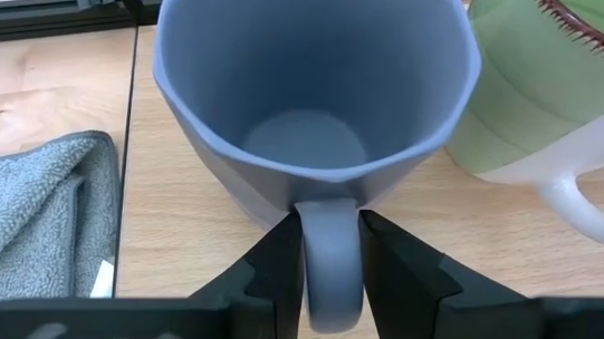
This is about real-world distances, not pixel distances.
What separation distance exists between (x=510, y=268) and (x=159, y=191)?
0.636ft

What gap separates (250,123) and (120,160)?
113mm

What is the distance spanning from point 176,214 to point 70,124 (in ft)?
0.346

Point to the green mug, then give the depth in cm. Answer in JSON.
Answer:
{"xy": [544, 83], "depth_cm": 11.0}

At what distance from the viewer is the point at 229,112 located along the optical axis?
0.146 m

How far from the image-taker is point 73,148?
20.2cm

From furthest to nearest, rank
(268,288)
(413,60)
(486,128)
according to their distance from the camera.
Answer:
1. (486,128)
2. (413,60)
3. (268,288)

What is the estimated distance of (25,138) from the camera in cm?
23.2

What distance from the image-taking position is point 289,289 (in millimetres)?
70

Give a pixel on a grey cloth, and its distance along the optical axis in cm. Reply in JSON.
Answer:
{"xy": [18, 222], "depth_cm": 18.9}

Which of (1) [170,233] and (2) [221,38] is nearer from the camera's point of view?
(2) [221,38]

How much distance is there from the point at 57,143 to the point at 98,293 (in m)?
0.088

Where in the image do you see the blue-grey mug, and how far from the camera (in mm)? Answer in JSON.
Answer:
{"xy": [309, 93], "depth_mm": 167}

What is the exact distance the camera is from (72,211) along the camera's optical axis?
19.8 cm

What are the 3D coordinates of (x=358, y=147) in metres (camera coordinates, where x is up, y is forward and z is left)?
(0.010, 0.169, -0.026)

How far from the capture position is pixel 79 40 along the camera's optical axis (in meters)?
0.263

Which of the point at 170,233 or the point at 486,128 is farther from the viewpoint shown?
the point at 170,233

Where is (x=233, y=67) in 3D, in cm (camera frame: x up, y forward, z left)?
(3.8, 13.4, 2.5)

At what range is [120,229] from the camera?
20.6cm

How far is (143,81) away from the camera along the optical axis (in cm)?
24.5
